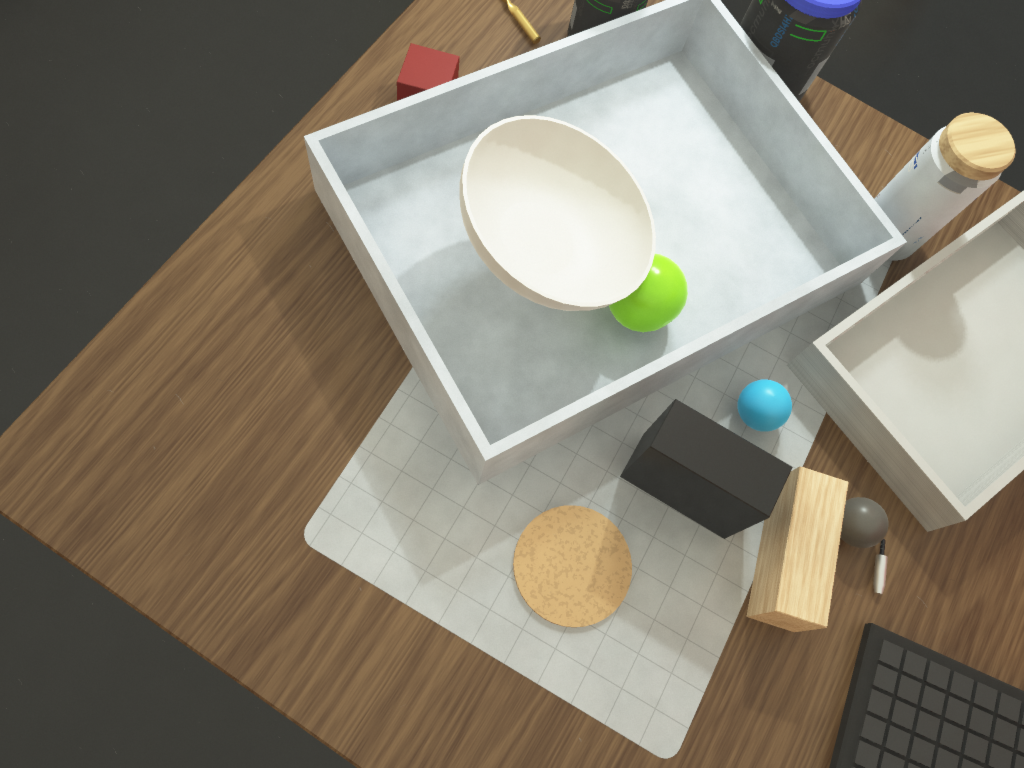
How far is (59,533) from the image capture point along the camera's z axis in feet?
1.943

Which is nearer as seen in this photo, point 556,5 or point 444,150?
point 444,150

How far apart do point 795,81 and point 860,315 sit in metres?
0.238

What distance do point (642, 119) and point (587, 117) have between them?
0.054 meters

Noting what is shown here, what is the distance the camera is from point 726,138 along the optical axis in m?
0.778

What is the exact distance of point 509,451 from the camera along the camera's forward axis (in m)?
0.583

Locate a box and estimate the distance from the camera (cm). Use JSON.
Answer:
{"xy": [706, 471], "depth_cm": 56.7}

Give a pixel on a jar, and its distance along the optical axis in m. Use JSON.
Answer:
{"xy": [945, 177], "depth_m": 0.640}

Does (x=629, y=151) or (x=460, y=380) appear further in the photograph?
(x=629, y=151)

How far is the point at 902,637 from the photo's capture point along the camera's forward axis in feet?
2.036

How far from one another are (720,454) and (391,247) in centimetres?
32.7

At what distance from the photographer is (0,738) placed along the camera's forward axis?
3.969 feet

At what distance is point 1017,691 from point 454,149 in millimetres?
637

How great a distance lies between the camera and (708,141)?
77.5 cm

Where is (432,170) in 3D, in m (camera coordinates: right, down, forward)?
(-0.072, -0.192, 0.730)

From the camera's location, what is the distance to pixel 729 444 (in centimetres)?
57.6

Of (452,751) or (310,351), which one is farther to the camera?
(310,351)

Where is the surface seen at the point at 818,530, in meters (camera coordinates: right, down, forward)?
(0.226, 0.108, 0.598)

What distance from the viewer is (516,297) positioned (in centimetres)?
69.5
